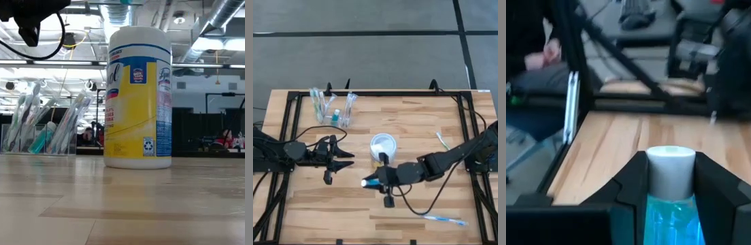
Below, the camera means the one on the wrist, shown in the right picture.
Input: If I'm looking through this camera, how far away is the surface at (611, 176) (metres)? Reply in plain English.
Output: From the viewpoint of this photo, the surface at (611, 176) is 0.41 metres away.
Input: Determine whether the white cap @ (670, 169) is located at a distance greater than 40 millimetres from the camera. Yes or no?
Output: Yes
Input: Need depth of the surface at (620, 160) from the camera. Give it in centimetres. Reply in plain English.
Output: The surface at (620, 160) lies at roughly 44 centimetres from the camera.
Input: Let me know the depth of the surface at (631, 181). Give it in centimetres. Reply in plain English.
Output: Seen from the camera, the surface at (631, 181) lies at a depth of 7 centimetres.
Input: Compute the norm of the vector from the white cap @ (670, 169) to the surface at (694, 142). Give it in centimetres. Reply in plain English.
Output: distance from the white cap @ (670, 169) to the surface at (694, 142) is roughly 39 centimetres
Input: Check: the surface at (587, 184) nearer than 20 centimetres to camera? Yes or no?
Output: No
